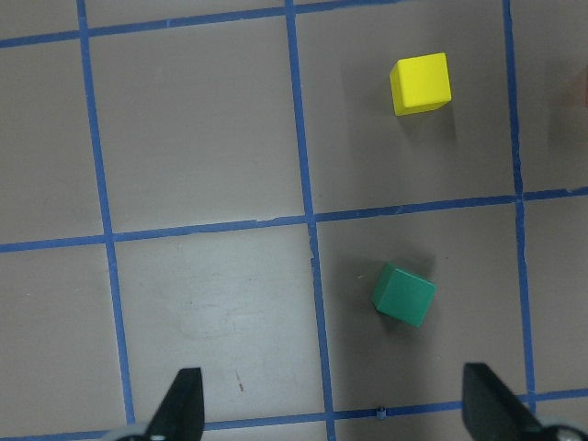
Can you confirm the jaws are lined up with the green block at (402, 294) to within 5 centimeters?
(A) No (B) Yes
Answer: (A)
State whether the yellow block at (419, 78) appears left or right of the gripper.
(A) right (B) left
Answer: (A)
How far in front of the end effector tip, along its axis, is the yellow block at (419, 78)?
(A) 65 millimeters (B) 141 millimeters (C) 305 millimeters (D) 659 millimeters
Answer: (C)
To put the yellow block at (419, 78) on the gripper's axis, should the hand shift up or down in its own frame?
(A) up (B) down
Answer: (A)
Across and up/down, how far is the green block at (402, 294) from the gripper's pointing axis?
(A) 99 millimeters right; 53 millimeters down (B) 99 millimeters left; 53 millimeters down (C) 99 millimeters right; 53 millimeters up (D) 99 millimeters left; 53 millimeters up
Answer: (A)
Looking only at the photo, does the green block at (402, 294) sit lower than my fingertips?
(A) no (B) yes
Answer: (A)
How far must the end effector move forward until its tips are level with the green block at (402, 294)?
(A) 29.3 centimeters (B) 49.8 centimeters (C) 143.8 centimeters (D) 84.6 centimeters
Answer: (A)
